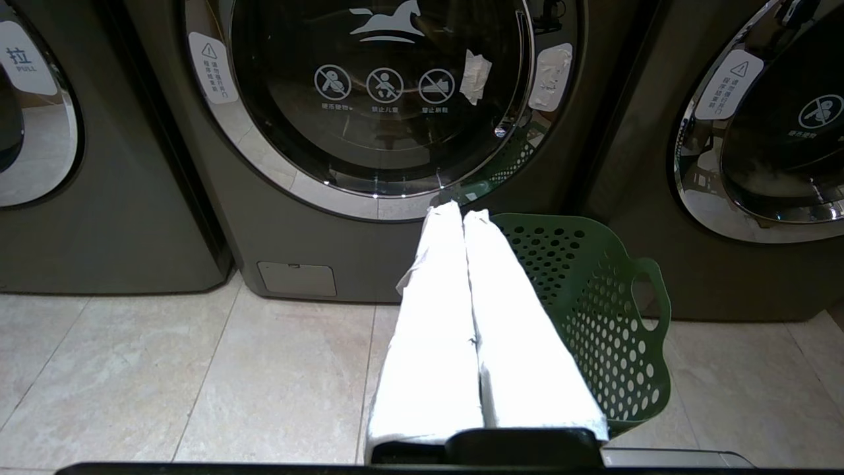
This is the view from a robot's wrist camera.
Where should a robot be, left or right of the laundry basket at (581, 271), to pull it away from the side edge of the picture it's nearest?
Left
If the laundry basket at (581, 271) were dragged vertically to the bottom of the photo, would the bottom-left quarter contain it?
No
